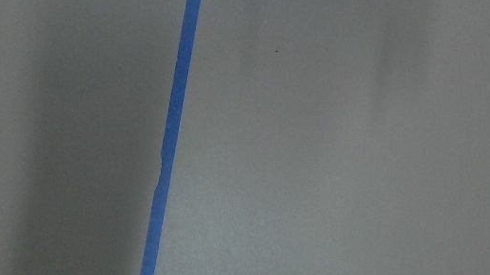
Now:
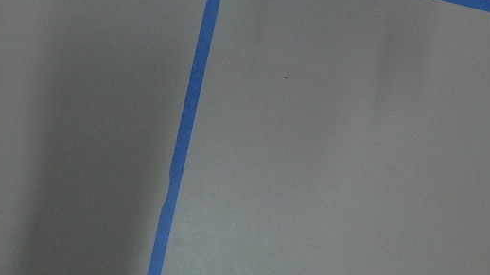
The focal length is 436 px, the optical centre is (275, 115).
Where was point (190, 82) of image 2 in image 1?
[178, 60]
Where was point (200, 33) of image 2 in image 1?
[185, 8]
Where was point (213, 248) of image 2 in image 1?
[209, 230]
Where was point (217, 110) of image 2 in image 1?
[207, 88]
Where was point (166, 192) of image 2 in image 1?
[159, 174]
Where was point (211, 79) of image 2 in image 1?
[199, 56]
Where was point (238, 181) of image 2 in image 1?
[232, 161]
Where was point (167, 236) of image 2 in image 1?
[162, 220]
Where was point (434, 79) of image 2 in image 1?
[434, 48]
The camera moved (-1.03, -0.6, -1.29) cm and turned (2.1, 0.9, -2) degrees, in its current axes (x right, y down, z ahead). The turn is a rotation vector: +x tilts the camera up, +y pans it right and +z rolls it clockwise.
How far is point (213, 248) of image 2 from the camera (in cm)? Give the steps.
Match in image 1: (209, 230)
Lens distortion: small
Corrected for the turn = (209, 230) rotated by (-2.1, -0.9, 2) degrees = (197, 245)
Disparity in x = 197 - 213 = -16 px
Pixels from centre = 197 - 275 = -78 px
Depth = (focal length · move right - pixels from centre · move ahead) / disparity = (436 · (-1.03) - (-78) · (-1.29)) / (-16) = (-449.08 - 100.62) / (-16) = -549.7 / (-16) = 34.4 cm
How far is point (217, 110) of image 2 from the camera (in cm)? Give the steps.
Match in image 1: (207, 88)
Lens distortion: small
Corrected for the turn = (207, 88) rotated by (-2.1, -0.9, 2) degrees = (201, 101)
Disparity in x = 201 - 217 = -16 px
Pixels from centre = 201 - 275 = -74 px
Depth = (focal length · move right - pixels from centre · move ahead) / disparity = (436 · (-1.03) - (-74) · (-1.29)) / (-16) = (-449.08 - 95.46) / (-16) = -544.54 / (-16) = 34.0 cm
